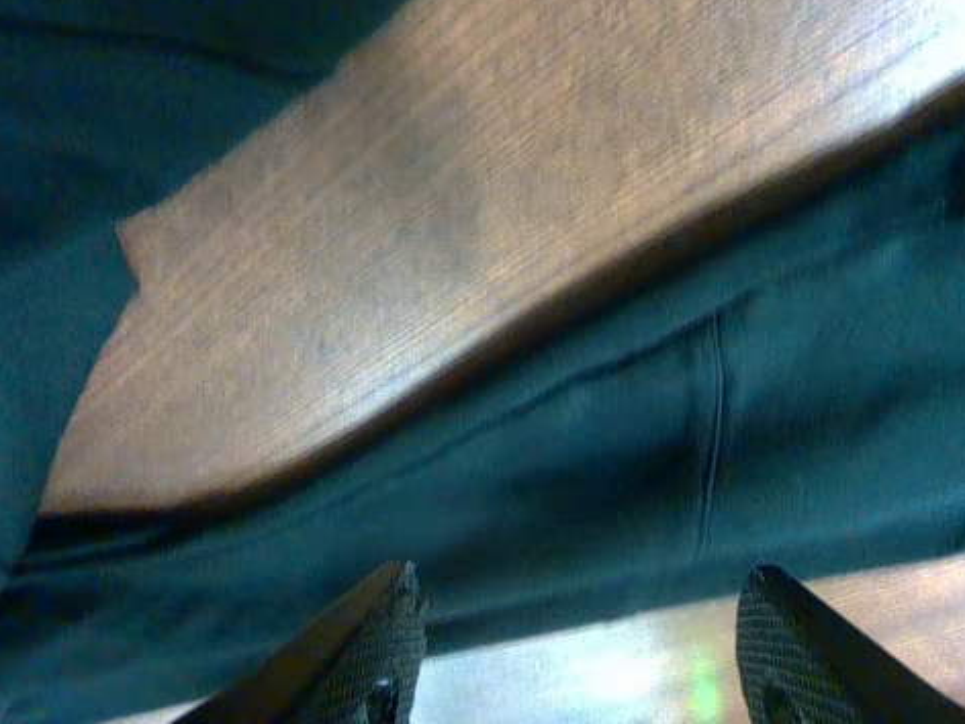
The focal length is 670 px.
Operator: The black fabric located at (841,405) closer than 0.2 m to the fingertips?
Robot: Yes.
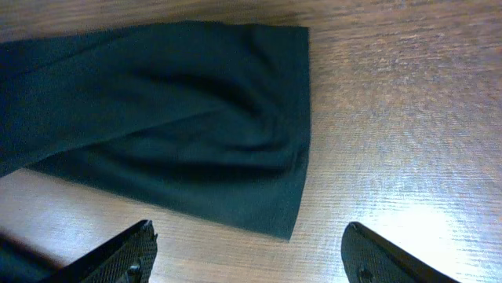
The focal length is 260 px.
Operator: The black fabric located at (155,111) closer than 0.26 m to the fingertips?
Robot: Yes.
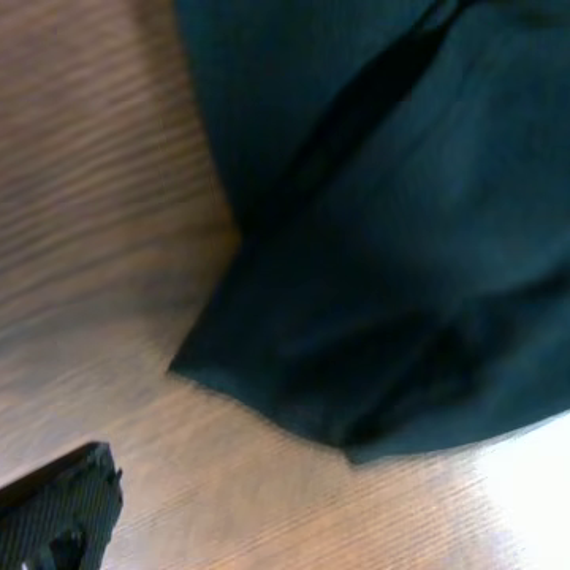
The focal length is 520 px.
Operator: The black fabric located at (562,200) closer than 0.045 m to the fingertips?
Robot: No.
